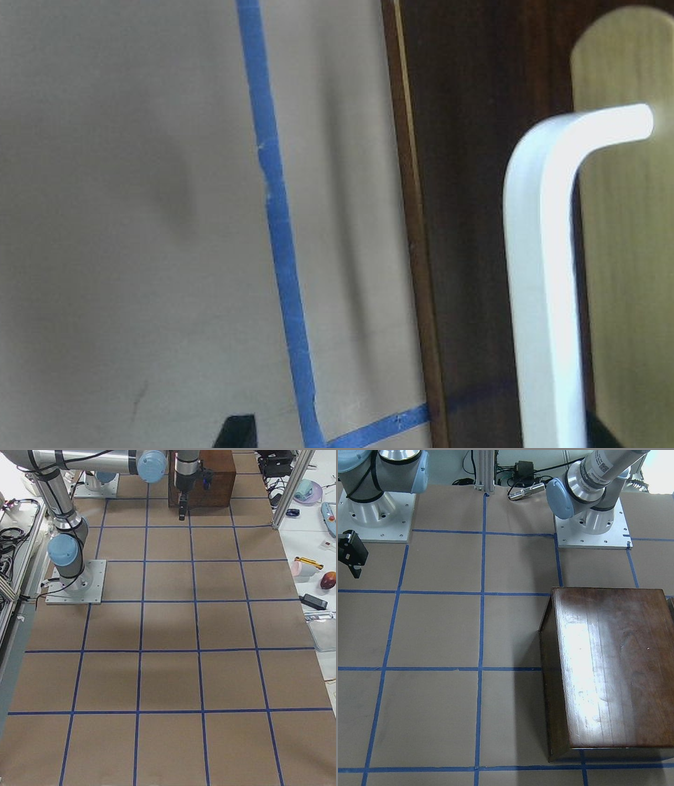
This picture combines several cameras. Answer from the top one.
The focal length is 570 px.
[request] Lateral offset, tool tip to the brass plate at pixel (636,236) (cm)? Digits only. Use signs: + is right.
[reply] +5.9
